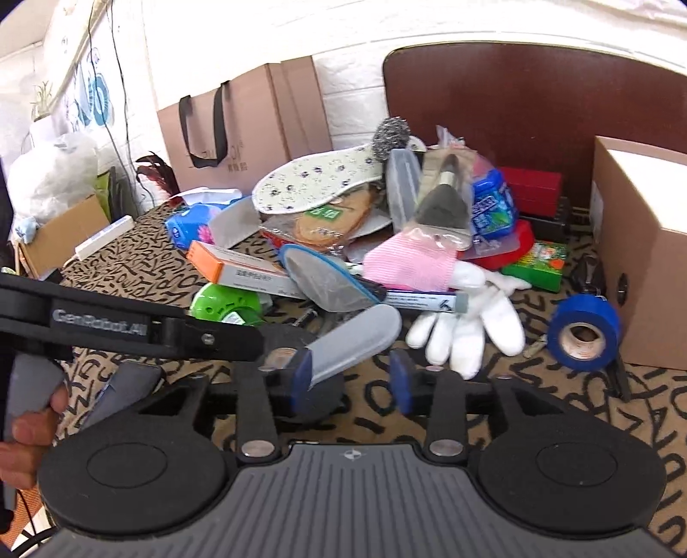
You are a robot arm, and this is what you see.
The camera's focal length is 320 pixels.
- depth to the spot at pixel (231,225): 18.0 inches
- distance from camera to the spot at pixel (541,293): 10.4 inches
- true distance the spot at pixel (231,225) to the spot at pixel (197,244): 7.8 inches
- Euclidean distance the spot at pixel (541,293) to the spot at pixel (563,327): 3.4 inches
